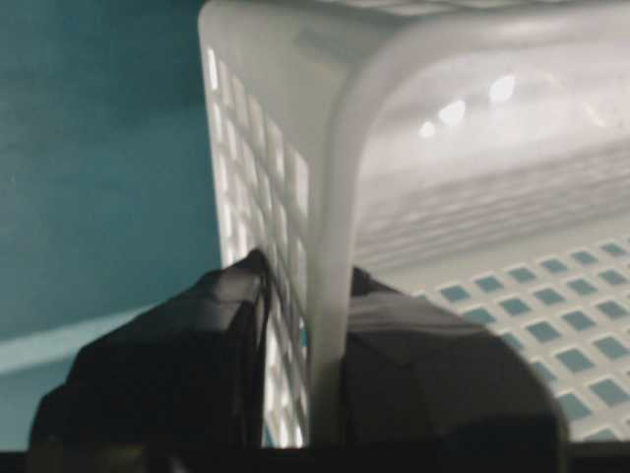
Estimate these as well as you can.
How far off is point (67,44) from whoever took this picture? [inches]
The distance between the lens and point (67,44) is 7.4 inches.
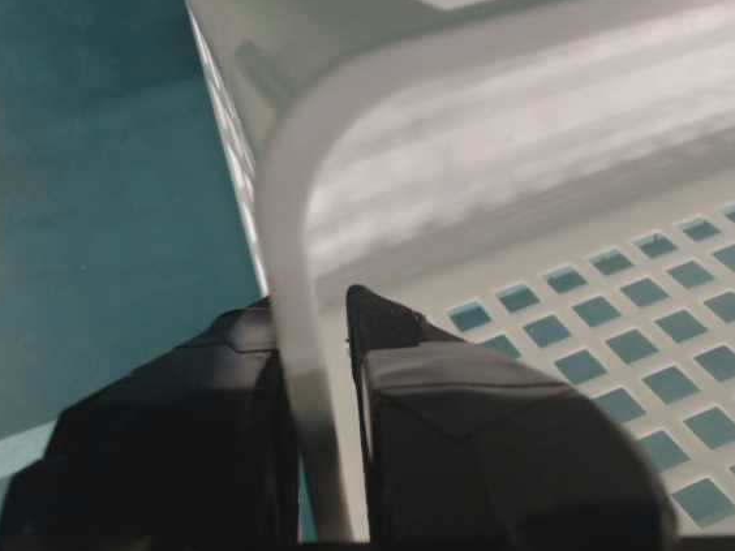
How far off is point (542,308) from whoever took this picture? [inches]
The distance between the lens and point (542,308) is 9.8 inches.
